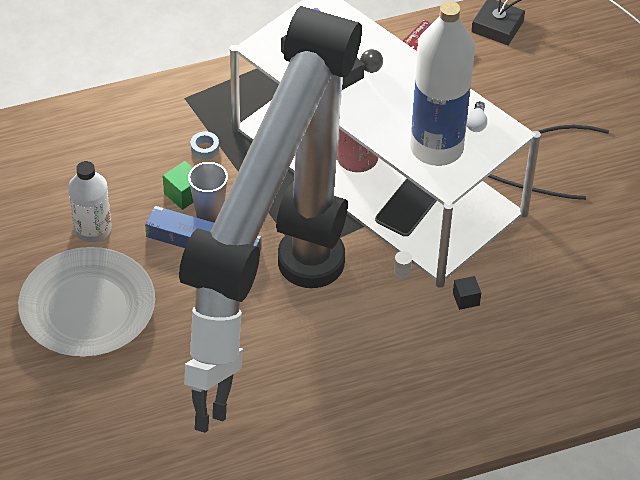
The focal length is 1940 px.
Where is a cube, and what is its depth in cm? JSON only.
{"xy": [467, 292], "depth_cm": 317.5}
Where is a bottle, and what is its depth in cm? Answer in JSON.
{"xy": [89, 204], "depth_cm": 319.6}
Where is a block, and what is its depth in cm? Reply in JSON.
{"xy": [178, 185], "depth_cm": 329.0}
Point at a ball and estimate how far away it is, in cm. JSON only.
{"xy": [372, 60], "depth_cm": 321.6}
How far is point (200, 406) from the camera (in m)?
2.872
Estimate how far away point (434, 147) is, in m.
3.086
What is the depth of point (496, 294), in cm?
321.8
